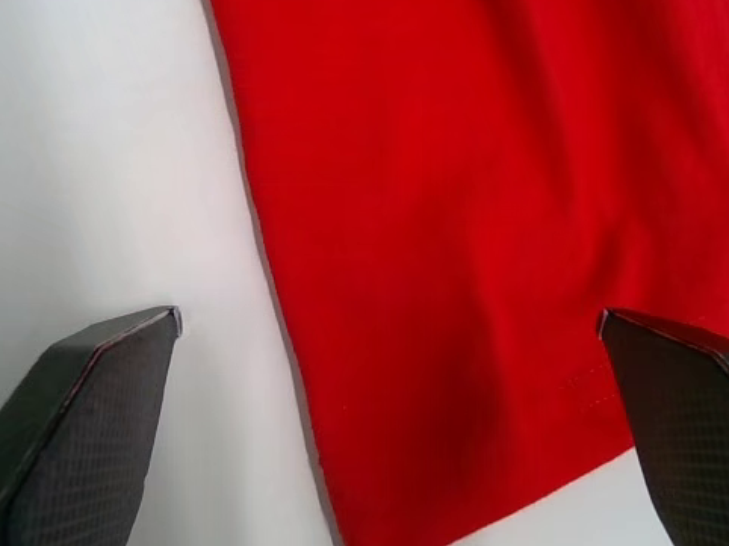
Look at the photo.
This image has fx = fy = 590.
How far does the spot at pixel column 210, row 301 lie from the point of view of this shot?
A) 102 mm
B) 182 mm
A)
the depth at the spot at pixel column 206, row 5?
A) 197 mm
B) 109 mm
B)
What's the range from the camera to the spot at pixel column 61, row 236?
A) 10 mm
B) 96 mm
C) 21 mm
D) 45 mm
B)
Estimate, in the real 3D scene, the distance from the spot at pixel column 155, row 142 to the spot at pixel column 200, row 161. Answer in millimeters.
8 mm
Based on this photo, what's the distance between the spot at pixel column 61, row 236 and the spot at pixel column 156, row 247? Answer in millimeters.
15 mm
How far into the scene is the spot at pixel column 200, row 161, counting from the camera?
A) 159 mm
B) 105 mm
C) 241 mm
B)
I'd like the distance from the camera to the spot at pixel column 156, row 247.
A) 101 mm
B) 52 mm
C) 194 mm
A)
